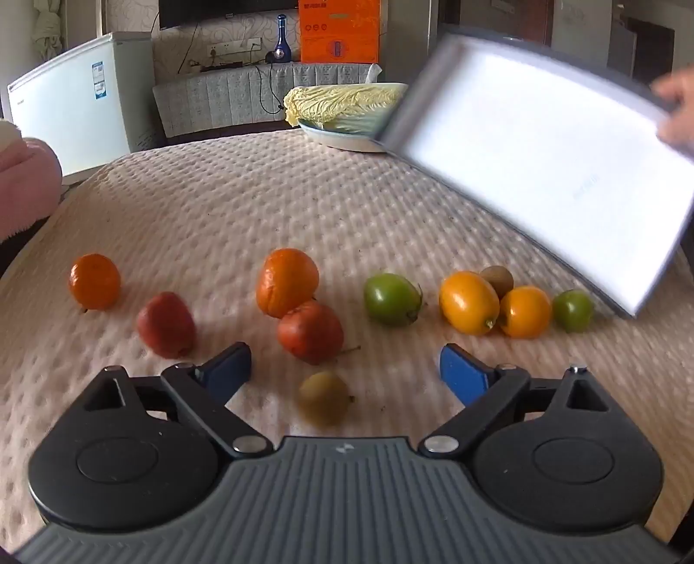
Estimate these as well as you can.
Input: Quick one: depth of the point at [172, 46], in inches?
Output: It's about 58.3 in away.
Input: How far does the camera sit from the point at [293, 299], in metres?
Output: 0.176 m.
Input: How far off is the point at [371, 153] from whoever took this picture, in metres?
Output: Roughly 0.404 m.
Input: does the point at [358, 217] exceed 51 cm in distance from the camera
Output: no
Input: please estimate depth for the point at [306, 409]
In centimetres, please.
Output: Approximately 13.5 cm.
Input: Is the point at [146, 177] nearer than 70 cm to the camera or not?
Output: yes
